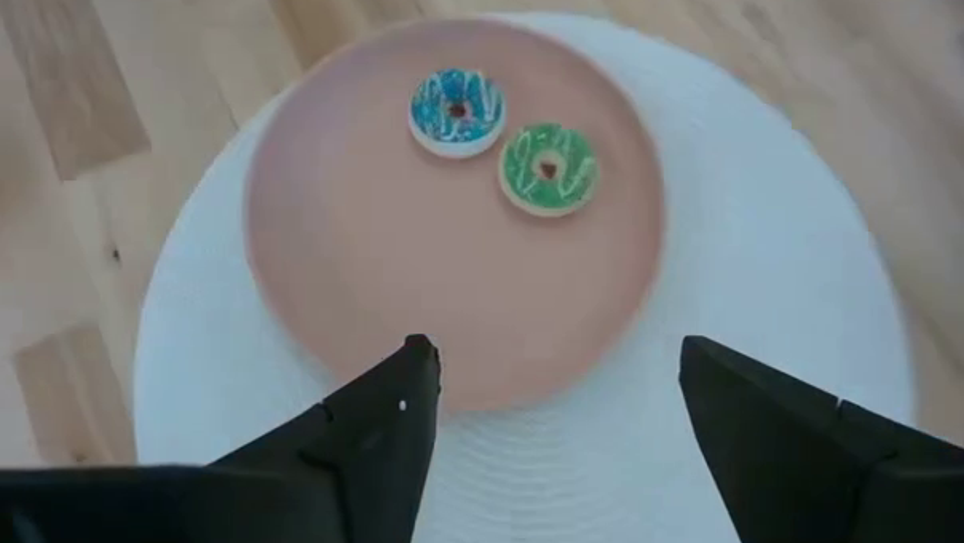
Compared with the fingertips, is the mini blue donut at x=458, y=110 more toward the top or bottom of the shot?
top
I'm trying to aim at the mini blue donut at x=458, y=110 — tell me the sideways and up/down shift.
left 35 mm, up 39 mm
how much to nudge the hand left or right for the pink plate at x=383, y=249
left 71 mm
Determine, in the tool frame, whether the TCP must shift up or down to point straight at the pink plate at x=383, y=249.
down
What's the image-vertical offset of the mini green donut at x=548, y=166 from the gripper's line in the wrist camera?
up 14 mm
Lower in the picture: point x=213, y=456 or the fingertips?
point x=213, y=456
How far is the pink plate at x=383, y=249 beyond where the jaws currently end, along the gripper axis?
~143 mm
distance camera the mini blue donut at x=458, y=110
~255 mm
